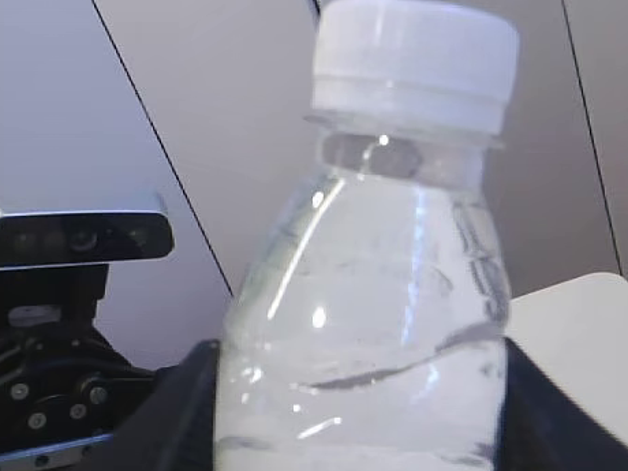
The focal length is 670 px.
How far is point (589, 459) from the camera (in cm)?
7.8
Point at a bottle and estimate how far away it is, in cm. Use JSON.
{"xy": [361, 380], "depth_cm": 8.9}
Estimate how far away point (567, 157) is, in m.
1.34
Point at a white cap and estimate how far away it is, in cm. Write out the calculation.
Location: (403, 62)
Edge pixels: (316, 52), (515, 74)
Apparent size = sqrt((515 - 316)**2 + (74 - 52)**2) = 200 px
Actual size ~ 3.0 cm
Distance from the camera = focal length * actual size / apparent size = 670 * 3.0 / 200 = 10.1 cm
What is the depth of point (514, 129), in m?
1.30
